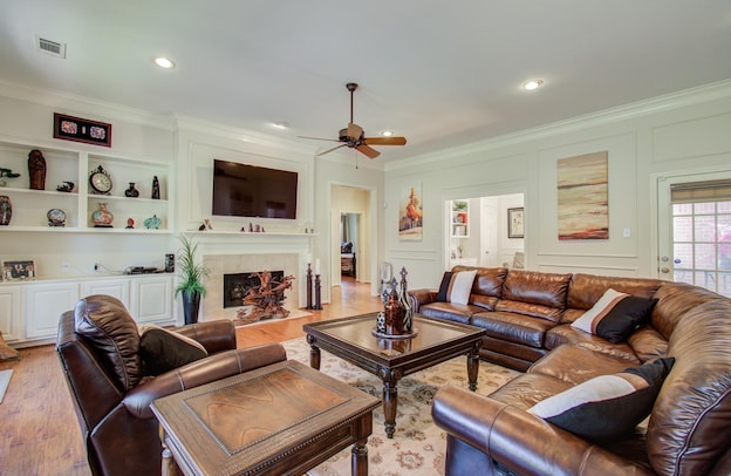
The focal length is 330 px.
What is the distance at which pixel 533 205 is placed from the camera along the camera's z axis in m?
5.03

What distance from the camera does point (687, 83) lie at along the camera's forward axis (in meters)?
3.51

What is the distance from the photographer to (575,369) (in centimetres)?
206

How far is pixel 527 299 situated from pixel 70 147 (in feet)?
18.6

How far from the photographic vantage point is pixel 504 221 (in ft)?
26.0

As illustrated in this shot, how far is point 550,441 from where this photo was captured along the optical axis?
1.12m

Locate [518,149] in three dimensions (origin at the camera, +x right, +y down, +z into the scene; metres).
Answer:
(2.37, -1.37, 5.17)

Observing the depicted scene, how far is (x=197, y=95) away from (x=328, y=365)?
3358 millimetres

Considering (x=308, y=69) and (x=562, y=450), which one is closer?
(x=562, y=450)

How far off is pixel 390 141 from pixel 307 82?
3.53 ft

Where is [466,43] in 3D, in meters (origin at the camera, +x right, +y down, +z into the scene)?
(0.85, -1.64, 2.82)

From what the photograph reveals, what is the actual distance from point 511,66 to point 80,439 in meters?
4.42

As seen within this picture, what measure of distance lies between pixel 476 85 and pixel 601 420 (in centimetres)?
335

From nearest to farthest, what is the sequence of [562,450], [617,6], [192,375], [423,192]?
[562,450], [192,375], [617,6], [423,192]

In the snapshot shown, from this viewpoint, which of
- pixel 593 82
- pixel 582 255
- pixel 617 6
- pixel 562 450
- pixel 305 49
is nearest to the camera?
pixel 562 450

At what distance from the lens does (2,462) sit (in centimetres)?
188

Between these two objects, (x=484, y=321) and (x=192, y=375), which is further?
(x=484, y=321)

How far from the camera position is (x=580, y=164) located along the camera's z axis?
14.9ft

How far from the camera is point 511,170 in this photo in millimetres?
5259

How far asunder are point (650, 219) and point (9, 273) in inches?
291

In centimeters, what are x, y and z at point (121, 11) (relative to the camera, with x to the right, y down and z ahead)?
(-180, -167, 247)

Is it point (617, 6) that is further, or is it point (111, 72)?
point (111, 72)

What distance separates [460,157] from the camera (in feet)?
19.4
